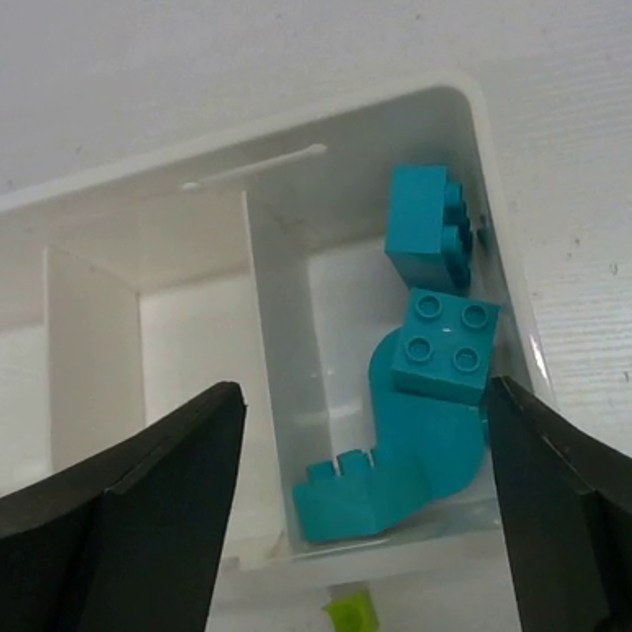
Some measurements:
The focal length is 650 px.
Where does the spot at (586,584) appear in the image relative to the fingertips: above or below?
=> below
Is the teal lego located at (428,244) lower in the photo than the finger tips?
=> no
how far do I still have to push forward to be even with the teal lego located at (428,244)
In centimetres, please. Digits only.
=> 7.3
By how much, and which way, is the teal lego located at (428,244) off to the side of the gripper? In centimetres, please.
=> 1.9 right
